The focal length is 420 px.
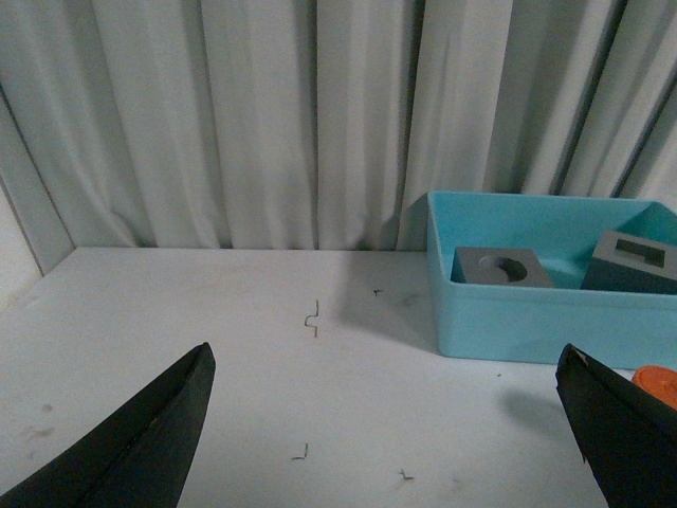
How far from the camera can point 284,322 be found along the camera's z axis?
1.692ft

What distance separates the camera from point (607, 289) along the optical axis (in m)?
0.48

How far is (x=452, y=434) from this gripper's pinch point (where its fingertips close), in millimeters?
325

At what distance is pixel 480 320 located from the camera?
42.2cm

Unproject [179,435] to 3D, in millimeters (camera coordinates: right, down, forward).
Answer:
(-31, 35, 83)

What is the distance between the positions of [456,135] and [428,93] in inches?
2.72

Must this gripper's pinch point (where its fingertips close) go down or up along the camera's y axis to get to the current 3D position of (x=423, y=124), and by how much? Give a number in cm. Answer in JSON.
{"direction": "up", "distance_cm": 19.2}

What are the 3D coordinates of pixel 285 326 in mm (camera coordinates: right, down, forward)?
(-64, 80, 510)

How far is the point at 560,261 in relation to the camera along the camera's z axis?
62.3 centimetres

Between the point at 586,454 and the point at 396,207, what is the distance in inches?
21.28

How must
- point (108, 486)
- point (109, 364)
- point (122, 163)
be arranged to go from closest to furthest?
1. point (108, 486)
2. point (109, 364)
3. point (122, 163)

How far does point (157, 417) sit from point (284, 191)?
546 millimetres

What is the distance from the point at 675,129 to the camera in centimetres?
52.9

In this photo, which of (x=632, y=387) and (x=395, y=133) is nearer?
(x=632, y=387)

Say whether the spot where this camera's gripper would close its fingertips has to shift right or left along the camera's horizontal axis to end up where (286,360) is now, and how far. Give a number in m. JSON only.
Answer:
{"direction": "left", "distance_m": 0.066}

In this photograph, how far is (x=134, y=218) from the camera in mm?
640

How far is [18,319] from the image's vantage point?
521 mm

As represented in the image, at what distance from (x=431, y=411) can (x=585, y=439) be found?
0.33 metres

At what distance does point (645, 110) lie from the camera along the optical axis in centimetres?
52.2

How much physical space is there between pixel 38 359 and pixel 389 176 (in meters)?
0.48

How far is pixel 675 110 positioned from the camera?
20.50 inches

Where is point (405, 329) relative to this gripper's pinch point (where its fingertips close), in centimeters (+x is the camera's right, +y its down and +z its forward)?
(7.2, 6.1, 40.1)

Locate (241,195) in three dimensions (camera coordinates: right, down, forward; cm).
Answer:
(-13.7, -9.3, 60.1)

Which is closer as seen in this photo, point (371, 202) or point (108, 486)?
point (108, 486)

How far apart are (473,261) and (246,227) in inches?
13.17

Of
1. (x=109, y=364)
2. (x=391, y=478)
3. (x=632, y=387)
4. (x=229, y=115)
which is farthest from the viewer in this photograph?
(x=229, y=115)
